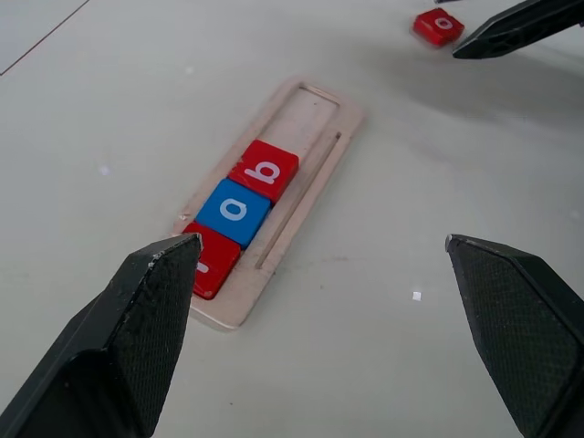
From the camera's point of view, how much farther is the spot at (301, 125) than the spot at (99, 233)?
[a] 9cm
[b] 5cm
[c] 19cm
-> b
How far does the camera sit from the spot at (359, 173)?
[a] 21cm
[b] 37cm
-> a
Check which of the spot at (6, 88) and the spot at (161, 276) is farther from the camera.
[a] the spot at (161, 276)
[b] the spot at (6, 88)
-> b
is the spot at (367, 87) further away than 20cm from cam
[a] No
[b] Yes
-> b
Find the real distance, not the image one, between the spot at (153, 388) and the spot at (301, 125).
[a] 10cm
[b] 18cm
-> b
